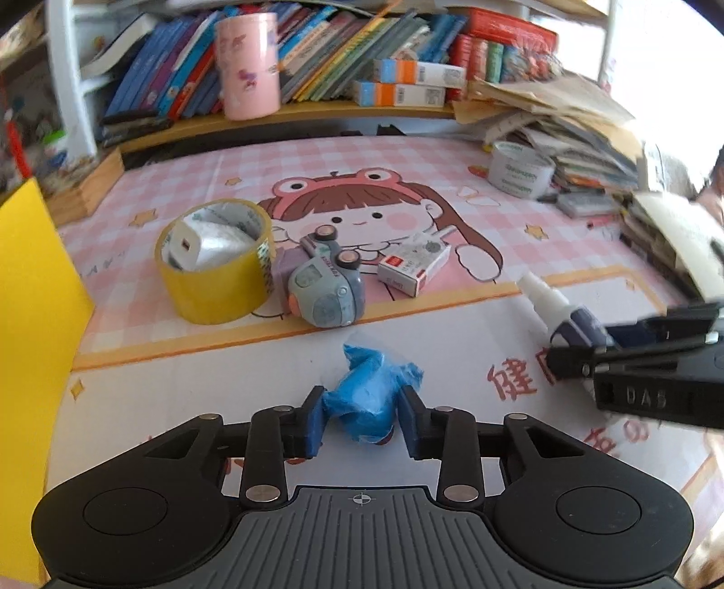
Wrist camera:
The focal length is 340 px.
If the bottle at (x=549, y=301) were nudged slightly to the left from the camera's view, would the bottle at (x=549, y=301) and the crumpled blue wad end up closer together or further apart?
[A] further apart
[B] closer together
Answer: B
If the camera pans steadily, which direction, right or left, keeps the yellow tape roll in view the longest?
[A] left
[B] right
Answer: A
Suppose the photo fades out column by column, beginning on the left. Is the yellow tape roll gone before the middle of the picture?
[A] no
[B] yes
Answer: B
Which direction, right or left as seen in the image, should the grey toy car be nudged to get it farther from the bottle at (x=549, y=301)?
[A] left
[B] right
Answer: A
